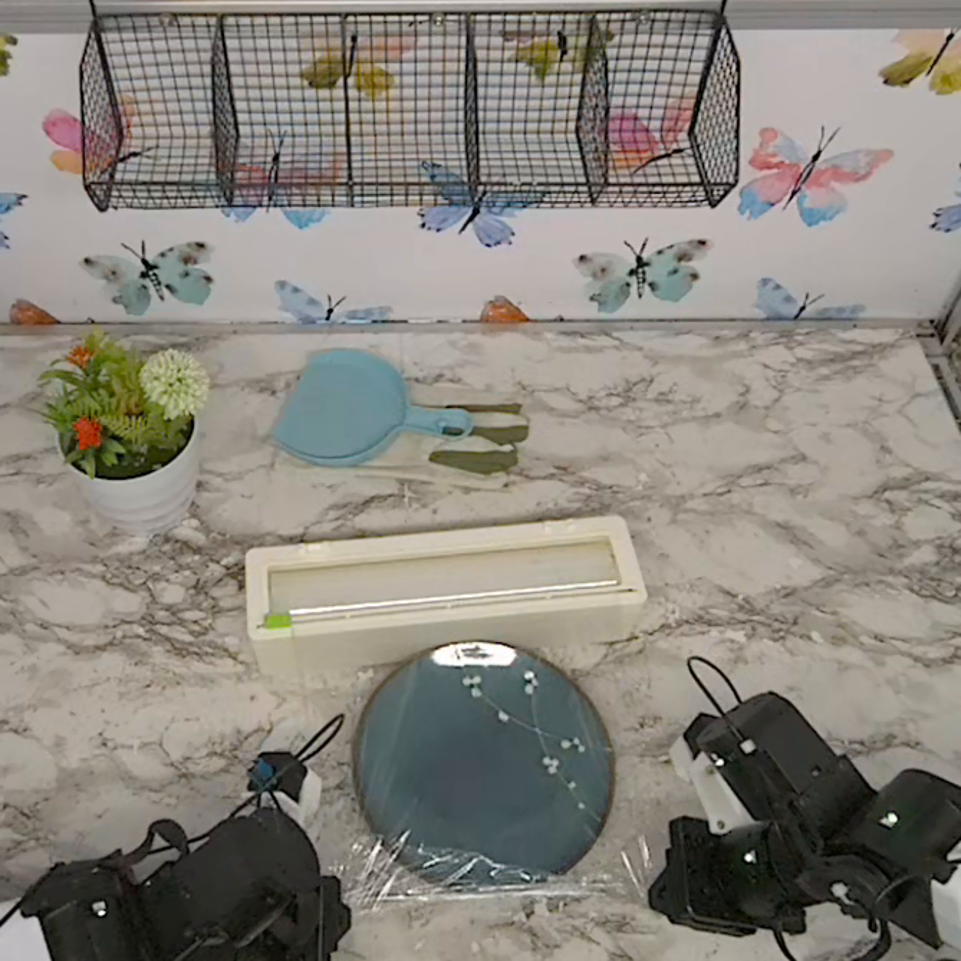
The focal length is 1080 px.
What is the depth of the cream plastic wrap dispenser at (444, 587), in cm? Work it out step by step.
Endpoints: (438, 529), (450, 645)
True size ≈ 10.6 cm
Apparent size = sqrt((450 - 438)^2 + (645 - 529)^2) = 117 px
Depth = focal length * true size / apparent size = 1080 * 10.6 / 117 = 97.8 cm
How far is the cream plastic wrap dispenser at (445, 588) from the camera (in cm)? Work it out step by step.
Endpoints: (247, 608), (643, 567)
True size ≈ 34.3 cm
Apparent size = sqrt((643 - 247)^2 + (608 - 567)^2) = 398 px
Depth = focal length * true size / apparent size = 1080 * 34.3 / 398 = 93.1 cm
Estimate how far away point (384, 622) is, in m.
0.92
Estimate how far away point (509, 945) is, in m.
0.82
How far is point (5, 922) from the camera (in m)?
0.56
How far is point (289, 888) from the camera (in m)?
0.62
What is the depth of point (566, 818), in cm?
87.2
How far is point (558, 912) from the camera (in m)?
0.84
